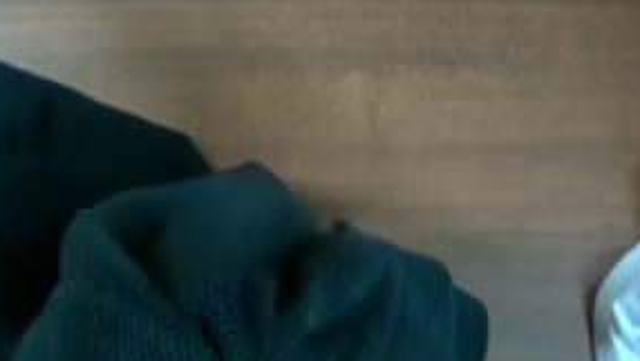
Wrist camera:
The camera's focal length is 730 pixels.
Question: what is distance of point (491, 198) to the camera
Options: 17.4 inches | 8.5 inches
Answer: 17.4 inches

Question: Has point (448, 5) got more than 10 inches of space between it and the camera?
Options: No | Yes
Answer: Yes

Question: depth from camera for point (5, 122)
Options: 36.0 inches | 11.0 inches | 16.3 inches | 24.2 inches
Answer: 16.3 inches

